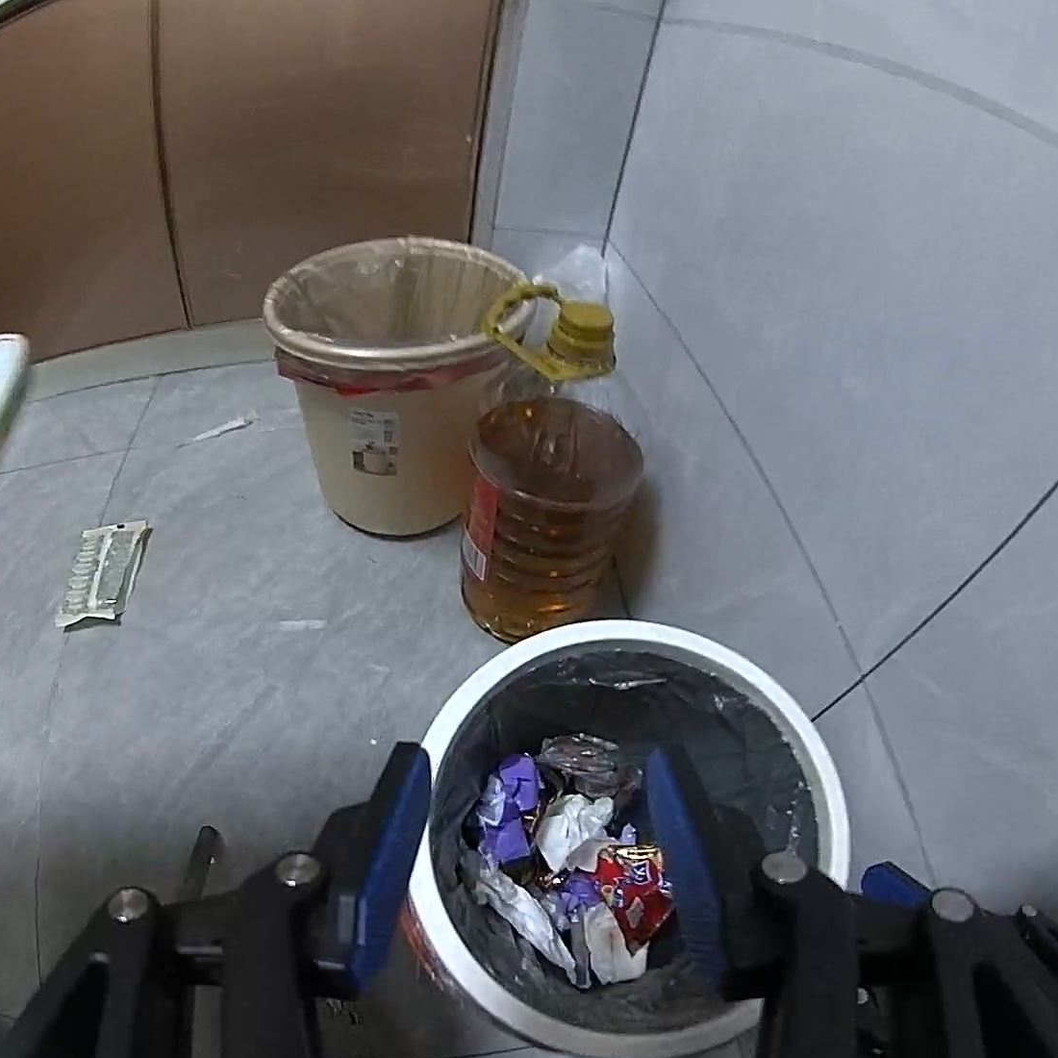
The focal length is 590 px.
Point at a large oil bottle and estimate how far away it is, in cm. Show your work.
Position in the image: (550, 503)
Opposite edges: (474, 465), (641, 480)
Apparent size = √((641 - 474)² + (480 - 465)²) = 168 px
Real size ≈ 14.3 cm
Distance = focal length · real size / apparent size = 590 · 14.3 / 168 = 50.2 cm
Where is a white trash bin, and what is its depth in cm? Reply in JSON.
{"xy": [824, 772], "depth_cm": 31.2}
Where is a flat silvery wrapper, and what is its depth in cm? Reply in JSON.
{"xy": [103, 575], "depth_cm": 59.4}
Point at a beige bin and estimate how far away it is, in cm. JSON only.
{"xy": [387, 416], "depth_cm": 51.4}
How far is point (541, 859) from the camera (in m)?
0.408
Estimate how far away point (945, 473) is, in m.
0.235
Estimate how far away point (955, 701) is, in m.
0.238
